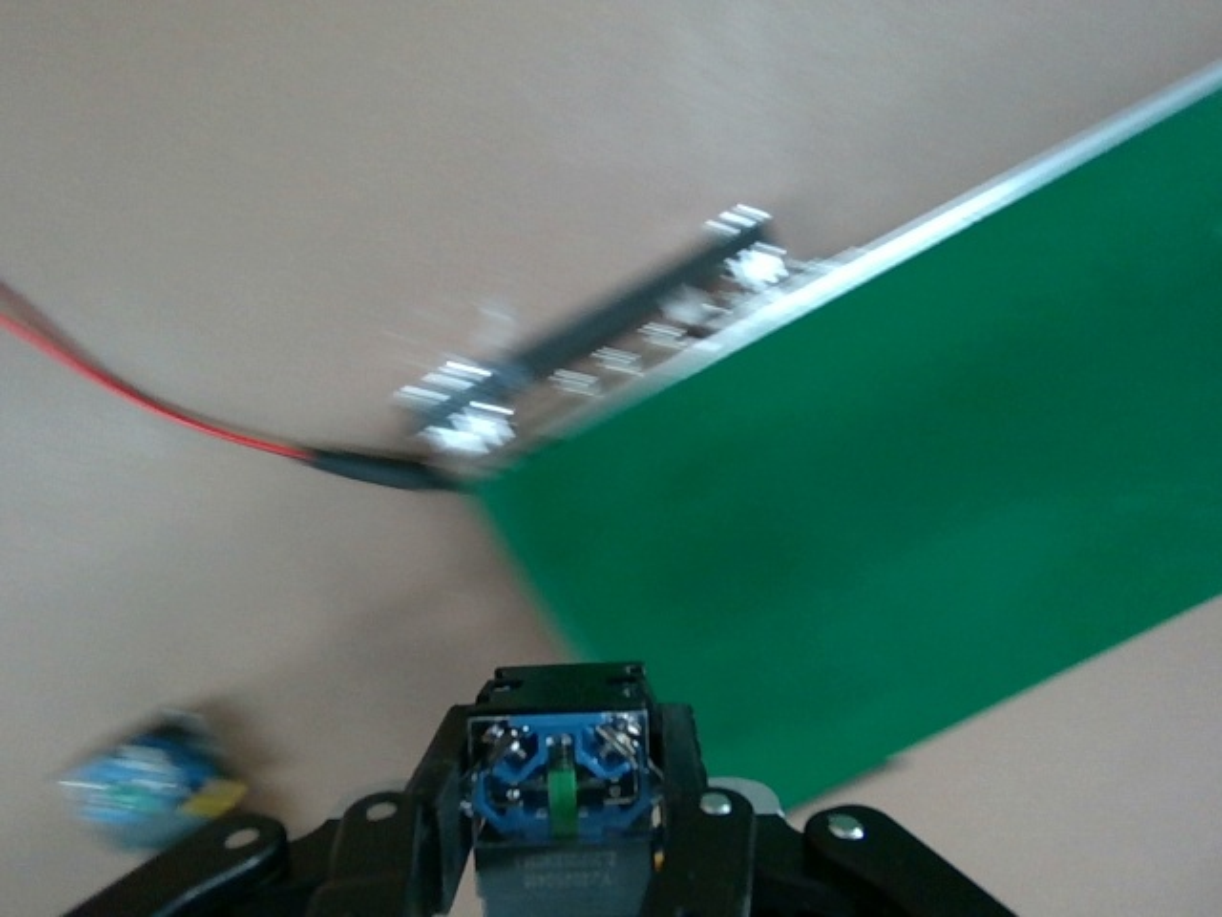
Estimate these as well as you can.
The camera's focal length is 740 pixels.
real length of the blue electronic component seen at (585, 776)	0.034 m
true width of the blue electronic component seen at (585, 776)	0.022 m
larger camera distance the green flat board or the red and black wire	the red and black wire
